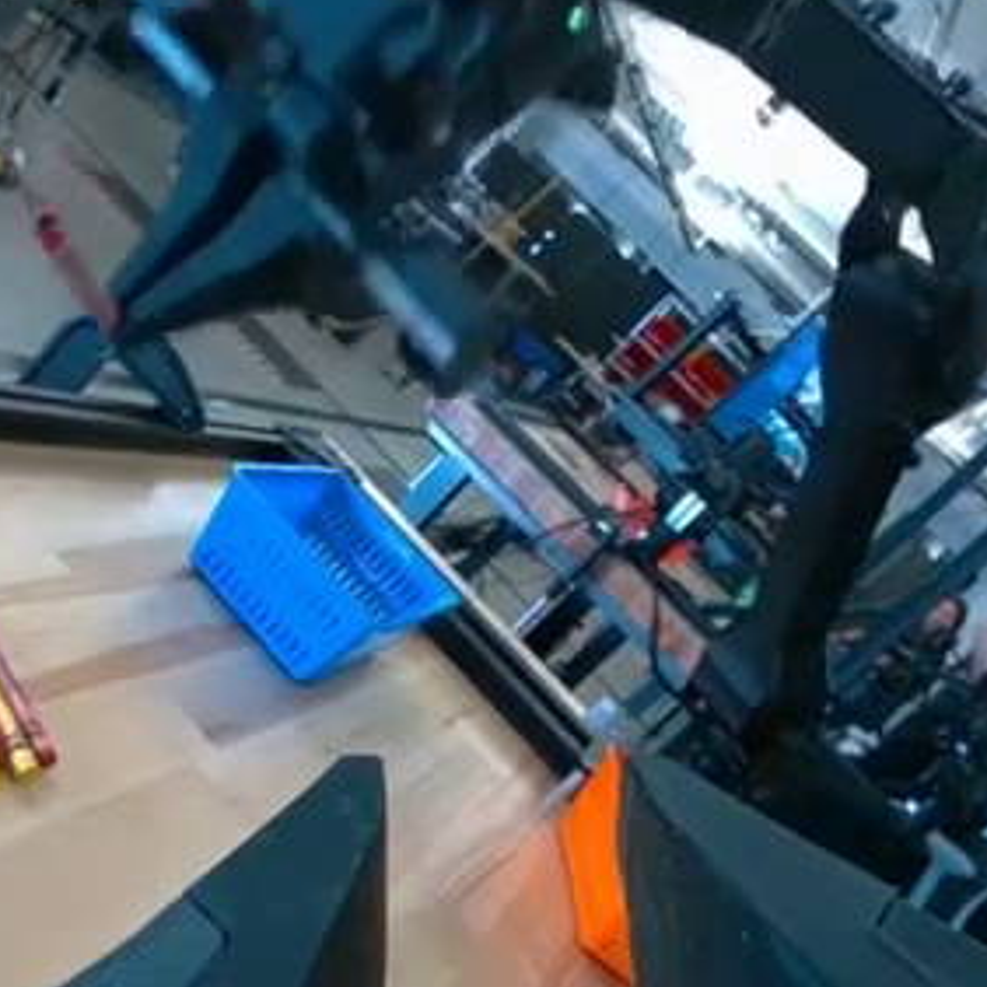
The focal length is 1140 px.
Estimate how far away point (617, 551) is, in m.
1.88
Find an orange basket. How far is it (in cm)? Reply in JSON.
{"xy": [589, 824], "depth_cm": 66.4}
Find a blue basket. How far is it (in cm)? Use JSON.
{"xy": [323, 579], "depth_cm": 54.8}
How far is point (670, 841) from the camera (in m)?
0.09
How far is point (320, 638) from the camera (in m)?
0.56
